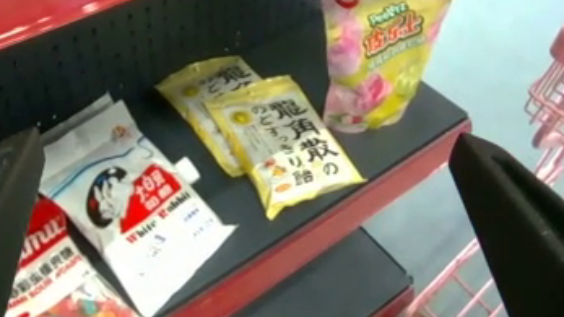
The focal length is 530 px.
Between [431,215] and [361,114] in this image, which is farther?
[431,215]

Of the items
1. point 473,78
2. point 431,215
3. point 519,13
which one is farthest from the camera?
point 519,13

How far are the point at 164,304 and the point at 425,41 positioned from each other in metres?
0.44

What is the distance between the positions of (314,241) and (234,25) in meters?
0.33

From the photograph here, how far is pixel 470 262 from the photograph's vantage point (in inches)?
46.11

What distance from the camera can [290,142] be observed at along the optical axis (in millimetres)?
656

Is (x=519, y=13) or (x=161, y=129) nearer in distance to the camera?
(x=161, y=129)

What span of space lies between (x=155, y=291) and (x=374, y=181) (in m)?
0.30

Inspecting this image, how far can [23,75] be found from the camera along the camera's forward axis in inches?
22.92

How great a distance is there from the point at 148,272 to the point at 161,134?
0.675 feet

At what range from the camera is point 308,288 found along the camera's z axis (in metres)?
0.98

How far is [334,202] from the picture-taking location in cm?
63.7

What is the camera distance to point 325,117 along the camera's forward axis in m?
0.71

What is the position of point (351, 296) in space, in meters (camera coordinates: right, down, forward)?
(0.123, 0.252, 0.983)

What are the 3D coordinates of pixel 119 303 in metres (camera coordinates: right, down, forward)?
(-0.161, 0.144, 0.509)

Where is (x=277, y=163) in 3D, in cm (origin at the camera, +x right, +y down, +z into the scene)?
(-0.8, 0.7, 63.2)

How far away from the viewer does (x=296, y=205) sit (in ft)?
2.05

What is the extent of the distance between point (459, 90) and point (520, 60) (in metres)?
0.26

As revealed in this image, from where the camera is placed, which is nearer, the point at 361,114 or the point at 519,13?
the point at 361,114

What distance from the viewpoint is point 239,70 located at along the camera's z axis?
2.429 ft

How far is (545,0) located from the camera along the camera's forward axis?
1.92 m

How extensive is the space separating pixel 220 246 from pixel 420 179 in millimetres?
298

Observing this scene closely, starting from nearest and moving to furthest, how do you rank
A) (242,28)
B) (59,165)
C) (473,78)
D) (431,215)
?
1. (59,165)
2. (242,28)
3. (431,215)
4. (473,78)
